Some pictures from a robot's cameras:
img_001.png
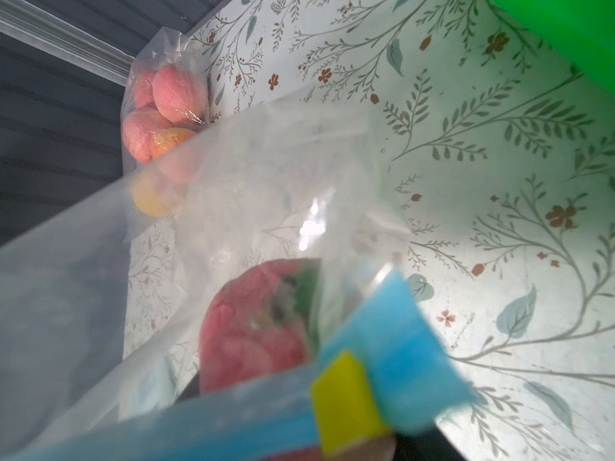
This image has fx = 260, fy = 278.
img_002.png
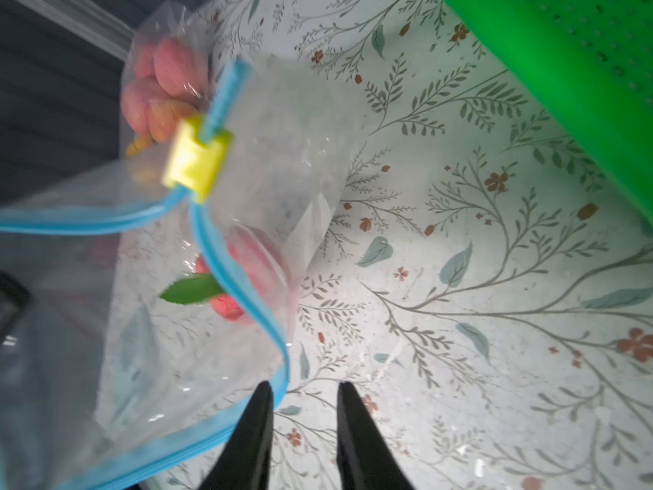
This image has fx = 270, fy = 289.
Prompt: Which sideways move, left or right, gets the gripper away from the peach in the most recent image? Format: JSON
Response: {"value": "right"}

